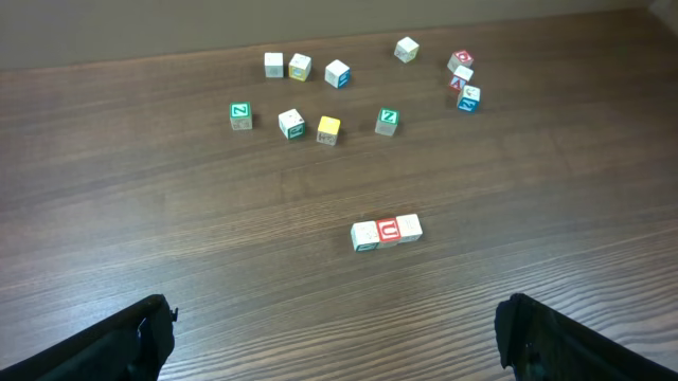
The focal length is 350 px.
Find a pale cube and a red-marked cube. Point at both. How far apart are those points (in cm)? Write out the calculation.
Pale cube: pixel (363, 229), depth: about 45.6 cm
Red-marked cube: pixel (387, 225), depth: about 46.0 cm
Difference across the image: about 3.2 cm
Depth difference = 46.0 - 45.6 = 0.4 cm
Straight-line distance = sqrt(difference across the image^2 + depth difference^2) = sqrt(3.2^2 + 0.4^2) = 3.2 cm
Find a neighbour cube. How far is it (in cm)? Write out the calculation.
Pixel: (292, 126)
Edge pixels: (287, 111), (297, 137)
Span in the image = sqrt((297 - 287)^2 + (137 - 111)^2) = 28 px
True span: about 4.2 cm
Depth = focal length * true span / span in the image = 350 * 4.2 / 28 = 52.5 cm
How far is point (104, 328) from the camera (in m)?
0.07
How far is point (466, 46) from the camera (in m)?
0.69
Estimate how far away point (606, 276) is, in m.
0.49
